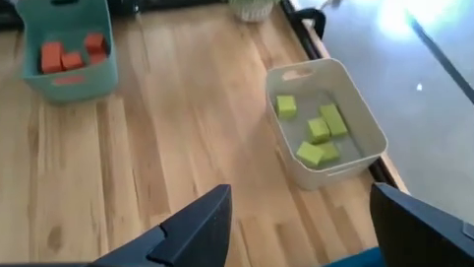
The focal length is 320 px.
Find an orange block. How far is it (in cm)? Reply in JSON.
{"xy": [73, 62], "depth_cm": 54.4}
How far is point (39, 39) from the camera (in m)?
0.582
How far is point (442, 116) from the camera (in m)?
1.745
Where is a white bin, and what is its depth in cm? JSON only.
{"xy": [315, 80], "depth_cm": 57.5}
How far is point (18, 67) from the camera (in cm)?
56.8
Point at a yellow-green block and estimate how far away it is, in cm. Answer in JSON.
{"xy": [330, 114], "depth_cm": 56.3}
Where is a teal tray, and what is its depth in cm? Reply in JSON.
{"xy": [62, 16], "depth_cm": 59.6}
